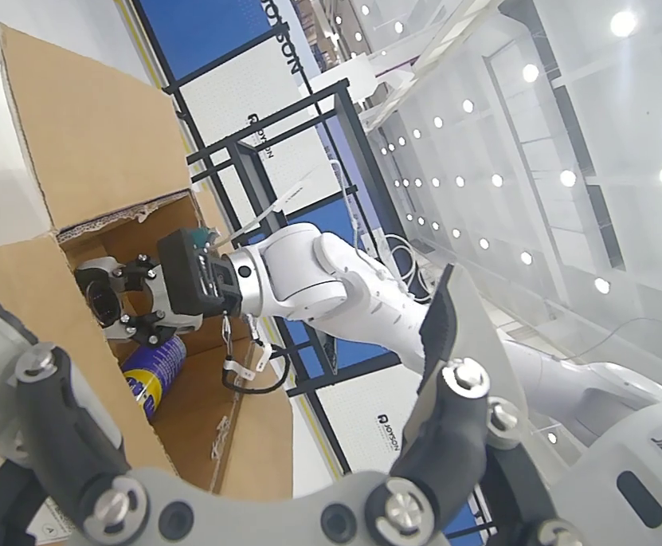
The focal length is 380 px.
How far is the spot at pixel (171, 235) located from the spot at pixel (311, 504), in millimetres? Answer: Approximately 266 mm.
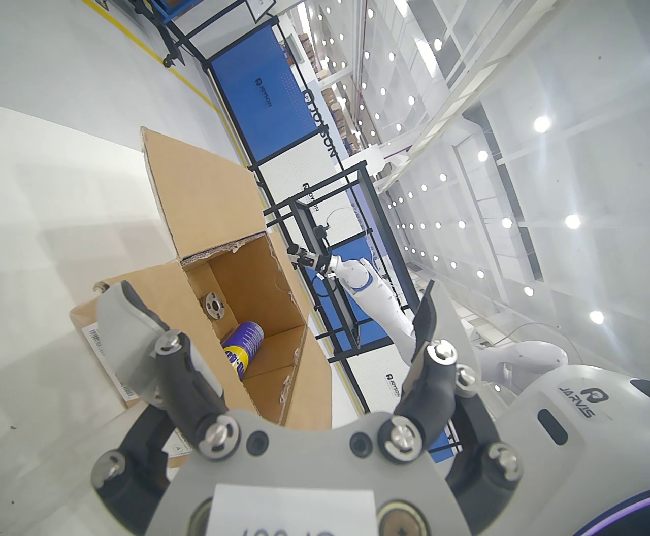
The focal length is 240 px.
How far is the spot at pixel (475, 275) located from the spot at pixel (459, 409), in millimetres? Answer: Approximately 6861 mm.
